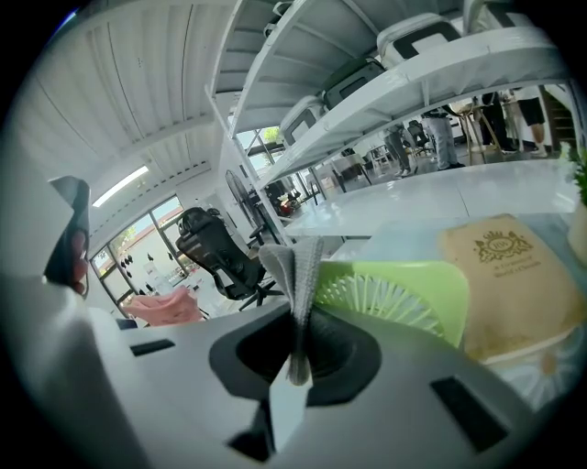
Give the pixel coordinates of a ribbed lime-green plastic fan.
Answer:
(404, 296)

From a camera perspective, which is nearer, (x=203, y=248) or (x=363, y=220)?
(x=363, y=220)

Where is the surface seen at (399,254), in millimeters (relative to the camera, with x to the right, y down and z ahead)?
(219, 47, 261)

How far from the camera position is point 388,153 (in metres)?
3.212

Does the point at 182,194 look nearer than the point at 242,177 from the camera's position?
Yes

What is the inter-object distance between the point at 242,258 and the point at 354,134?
1200 millimetres

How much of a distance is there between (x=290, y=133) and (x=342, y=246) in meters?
1.089

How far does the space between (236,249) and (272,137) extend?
16.408 feet

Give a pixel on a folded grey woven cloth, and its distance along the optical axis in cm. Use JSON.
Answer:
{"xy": [296, 270], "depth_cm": 9.9}

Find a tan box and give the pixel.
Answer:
[519, 274]

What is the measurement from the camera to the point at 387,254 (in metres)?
0.282

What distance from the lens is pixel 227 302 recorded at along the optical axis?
1.829 meters

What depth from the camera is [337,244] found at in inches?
61.27

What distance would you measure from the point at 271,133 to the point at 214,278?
17.162 feet

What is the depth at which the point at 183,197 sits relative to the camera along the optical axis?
2860 millimetres

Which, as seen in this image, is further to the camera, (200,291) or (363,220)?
(200,291)

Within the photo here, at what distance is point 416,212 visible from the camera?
0.360 meters

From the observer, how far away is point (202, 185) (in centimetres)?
315.7

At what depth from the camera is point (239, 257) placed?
1055 mm

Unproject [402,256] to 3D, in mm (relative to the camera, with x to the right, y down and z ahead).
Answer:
(217, 52, 249)
